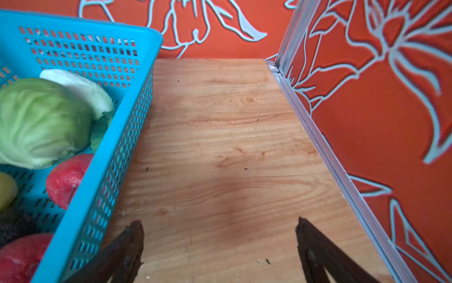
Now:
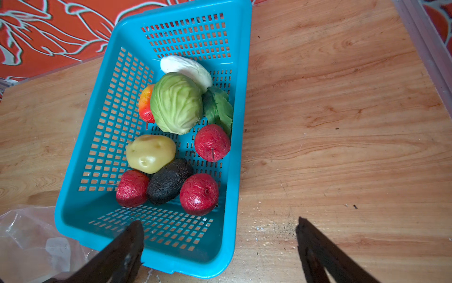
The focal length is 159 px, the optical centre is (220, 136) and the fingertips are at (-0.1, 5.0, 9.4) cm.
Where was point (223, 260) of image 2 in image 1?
out of view
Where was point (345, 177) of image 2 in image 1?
[255, 224]
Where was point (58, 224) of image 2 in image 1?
out of view
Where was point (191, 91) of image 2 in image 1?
[64, 103]
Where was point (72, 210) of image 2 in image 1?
out of view
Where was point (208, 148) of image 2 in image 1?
[68, 186]
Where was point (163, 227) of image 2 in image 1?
out of view
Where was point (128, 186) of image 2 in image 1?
out of view
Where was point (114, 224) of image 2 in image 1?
out of view
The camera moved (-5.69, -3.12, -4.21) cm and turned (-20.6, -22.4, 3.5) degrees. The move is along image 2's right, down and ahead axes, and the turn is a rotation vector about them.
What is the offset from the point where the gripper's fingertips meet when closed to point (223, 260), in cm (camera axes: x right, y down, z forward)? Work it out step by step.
In image 1: out of view, so can't triangulate
Depth by eye ≈ 15.7 cm
Right of the camera ≈ 0.3 cm
Down from the camera ≈ 11.5 cm
Offset = (right, down, depth) − fingertips = (0.3, 11.5, 15.7) − (-0.1, 5.0, 9.4) = (0.4, 6.5, 6.3) cm
Would closing now pinch that exact spot? no
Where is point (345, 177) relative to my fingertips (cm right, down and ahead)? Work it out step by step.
In image 1: (255, 224)
Lens distortion: small
Corrected for the turn = (255, 224) rotated by (20.6, 22.4, -3.5) degrees = (325, 163)
Parallax in x = 325 − 345 = -20 px
Pixels from centre = 325 − 220 = 105 px
Depth = (focal length × move right − pixels from centre × move ahead) / parallax = (159 × (-5.69) − 105 × (-4.21)) / (-20) = (-904.71 − (-442.05)) / (-20) = -462.66 / (-20) = 23.1 cm
Right of the camera ≈ 18.2 cm
Down from the camera ≈ 5.6 cm
Offset = (right, down, depth) − fingertips = (18.2, 5.6, 23.1) − (-0.1, 5.0, 9.4) = (18.3, 0.6, 13.7) cm
Would closing now pinch that exact spot? no
